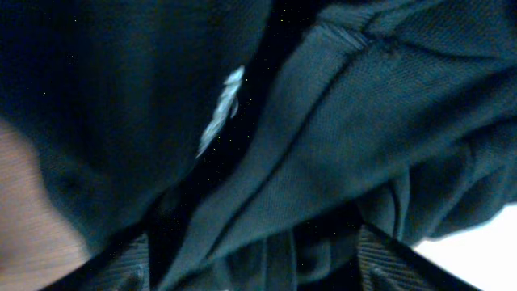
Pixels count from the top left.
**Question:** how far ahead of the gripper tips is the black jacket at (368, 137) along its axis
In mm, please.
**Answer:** About 15 mm.

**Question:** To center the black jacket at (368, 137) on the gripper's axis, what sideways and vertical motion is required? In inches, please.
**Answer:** Right: 1.6 in and up: 1.3 in.

